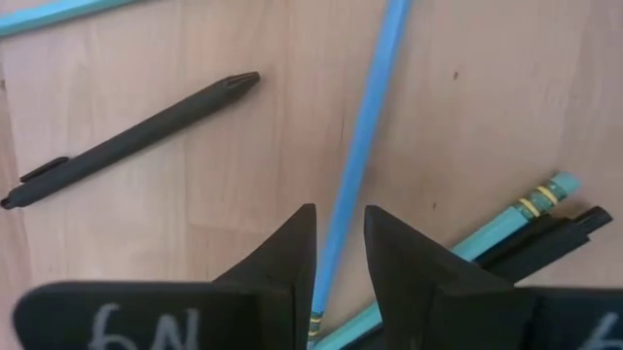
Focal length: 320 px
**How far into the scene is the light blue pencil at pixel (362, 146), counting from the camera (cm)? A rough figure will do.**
12 centimetres

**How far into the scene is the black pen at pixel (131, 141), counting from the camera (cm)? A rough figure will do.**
13 centimetres

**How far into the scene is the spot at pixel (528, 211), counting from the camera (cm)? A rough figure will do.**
11 centimetres

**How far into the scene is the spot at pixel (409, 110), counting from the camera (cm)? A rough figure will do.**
11 centimetres

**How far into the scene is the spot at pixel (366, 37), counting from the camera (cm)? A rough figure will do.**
11 centimetres

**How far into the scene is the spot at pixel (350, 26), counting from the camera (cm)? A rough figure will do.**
11 centimetres

